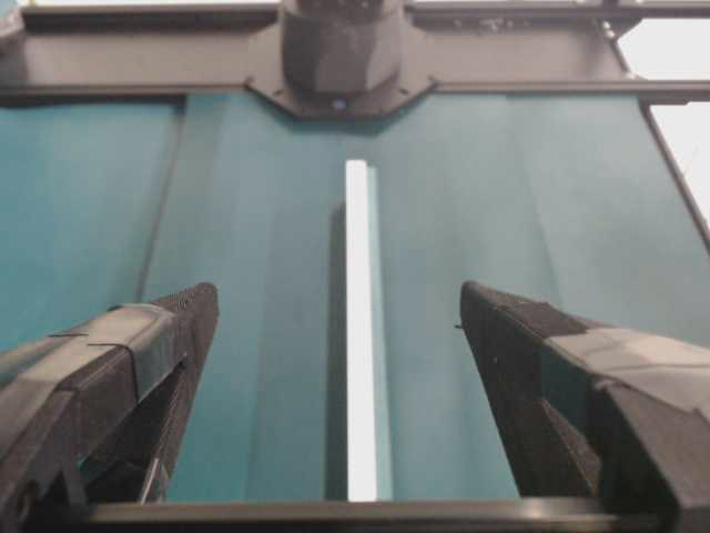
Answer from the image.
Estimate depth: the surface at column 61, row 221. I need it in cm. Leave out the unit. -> 63.0
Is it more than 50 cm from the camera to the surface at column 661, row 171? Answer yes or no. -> Yes
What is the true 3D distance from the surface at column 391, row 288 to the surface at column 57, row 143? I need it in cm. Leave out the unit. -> 37.6
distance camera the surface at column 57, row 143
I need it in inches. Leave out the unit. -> 27.7
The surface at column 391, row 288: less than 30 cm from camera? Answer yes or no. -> No
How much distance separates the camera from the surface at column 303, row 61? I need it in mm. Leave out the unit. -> 738
